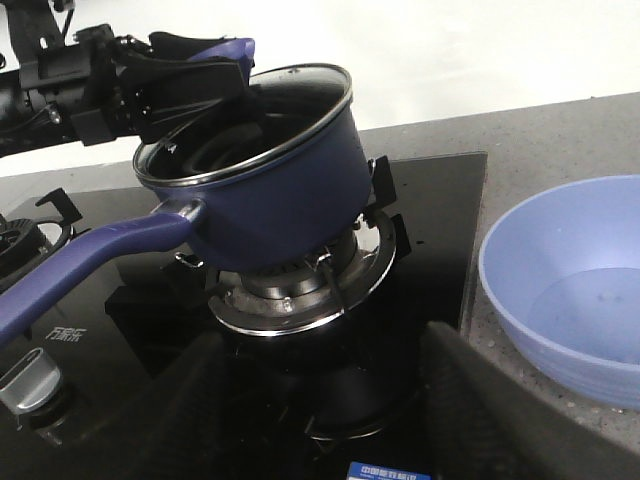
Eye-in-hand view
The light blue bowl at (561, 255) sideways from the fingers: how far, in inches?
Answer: right by 6.1 in
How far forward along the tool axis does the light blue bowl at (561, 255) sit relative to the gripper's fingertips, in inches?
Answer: about 7.5 in
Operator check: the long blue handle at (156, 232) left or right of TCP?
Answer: left
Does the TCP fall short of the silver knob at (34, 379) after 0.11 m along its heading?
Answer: yes
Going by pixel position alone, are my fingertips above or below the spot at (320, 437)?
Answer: above
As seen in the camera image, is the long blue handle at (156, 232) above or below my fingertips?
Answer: above
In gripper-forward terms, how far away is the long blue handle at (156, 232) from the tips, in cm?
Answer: about 17.1 cm
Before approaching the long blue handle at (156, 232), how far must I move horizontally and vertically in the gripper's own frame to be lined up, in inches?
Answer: left by 3.8 in; down by 1.2 in
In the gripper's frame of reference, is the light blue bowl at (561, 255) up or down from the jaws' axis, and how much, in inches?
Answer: down by 2.2 in
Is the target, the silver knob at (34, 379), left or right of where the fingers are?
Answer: left
